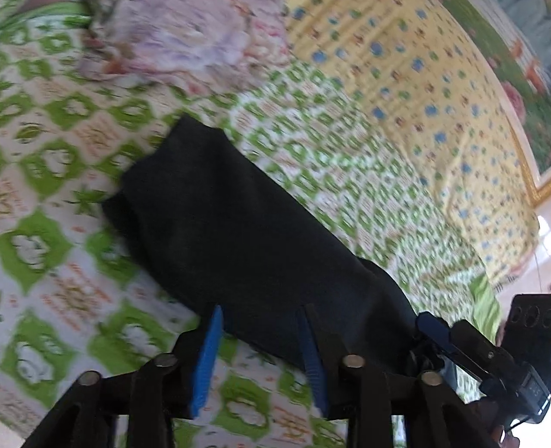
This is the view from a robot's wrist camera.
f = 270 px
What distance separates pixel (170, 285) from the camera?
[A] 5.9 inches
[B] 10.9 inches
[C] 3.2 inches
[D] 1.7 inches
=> [A] 5.9 inches
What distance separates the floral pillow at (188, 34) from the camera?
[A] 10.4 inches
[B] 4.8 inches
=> [A] 10.4 inches
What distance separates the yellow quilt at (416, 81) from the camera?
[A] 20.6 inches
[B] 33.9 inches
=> [A] 20.6 inches
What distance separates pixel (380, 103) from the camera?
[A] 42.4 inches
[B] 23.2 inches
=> [B] 23.2 inches
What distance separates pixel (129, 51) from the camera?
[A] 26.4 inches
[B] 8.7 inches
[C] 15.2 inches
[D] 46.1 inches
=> [B] 8.7 inches
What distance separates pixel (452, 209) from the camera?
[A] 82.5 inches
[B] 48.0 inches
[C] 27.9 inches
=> [C] 27.9 inches
